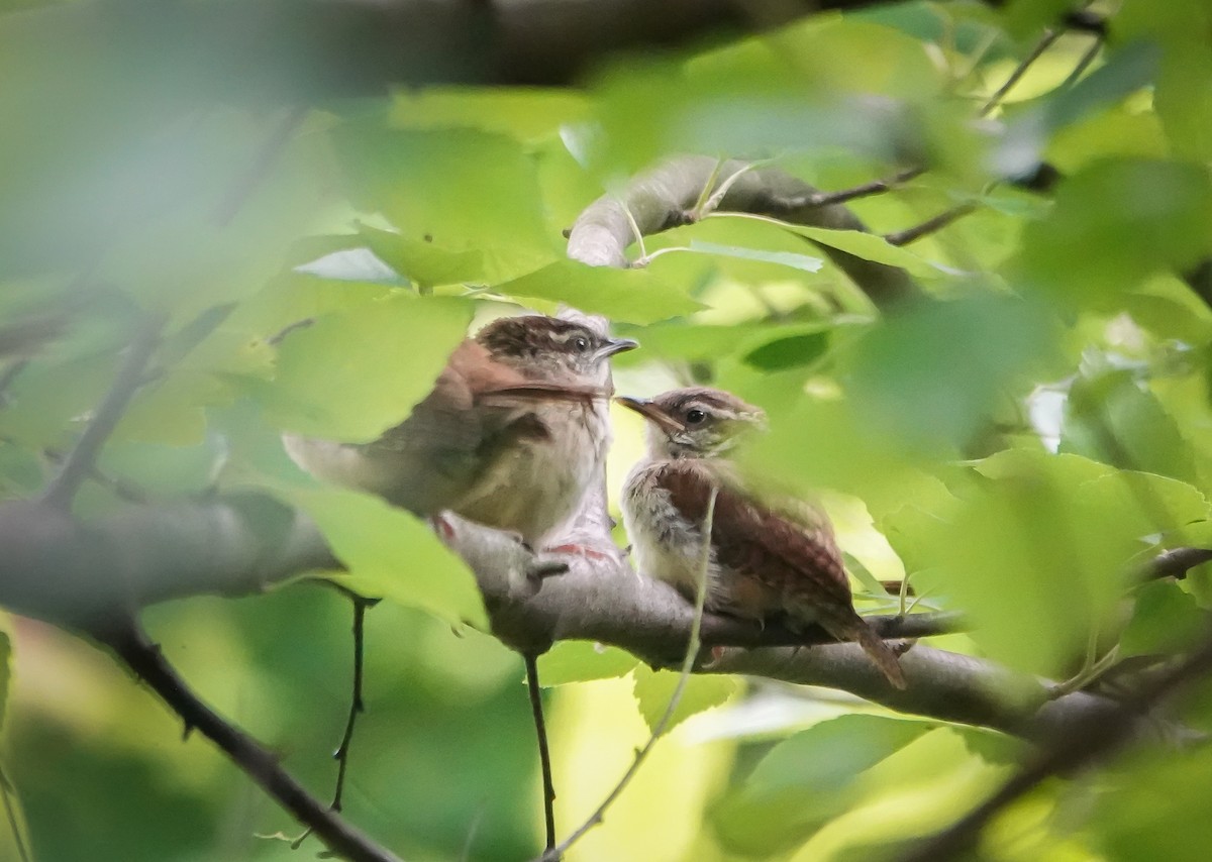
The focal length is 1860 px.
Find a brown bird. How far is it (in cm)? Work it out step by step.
Location: (492, 431)
Endpoints: (317, 477), (635, 344)
Apparent size = sqrt((635 - 317)^2 + (477 - 344)^2) = 345 px
Actual size: about 8.5 cm
Distance = focal length * actual size / apparent size = 1860 * 8.5 / 345 = 45.8 cm
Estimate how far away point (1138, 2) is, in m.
0.258
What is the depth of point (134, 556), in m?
0.300
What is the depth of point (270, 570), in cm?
31.1
